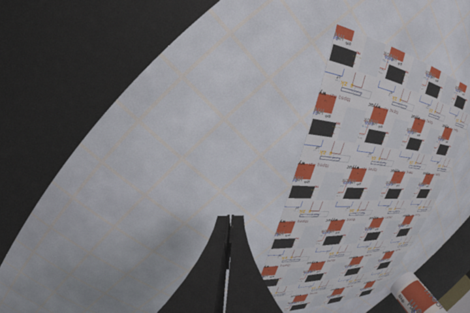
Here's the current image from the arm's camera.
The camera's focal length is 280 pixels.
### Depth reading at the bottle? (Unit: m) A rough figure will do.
0.32 m.

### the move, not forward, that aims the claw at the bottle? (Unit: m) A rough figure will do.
Right by 0.24 m, down by 0.20 m.

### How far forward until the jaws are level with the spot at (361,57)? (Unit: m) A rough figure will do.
0.07 m.

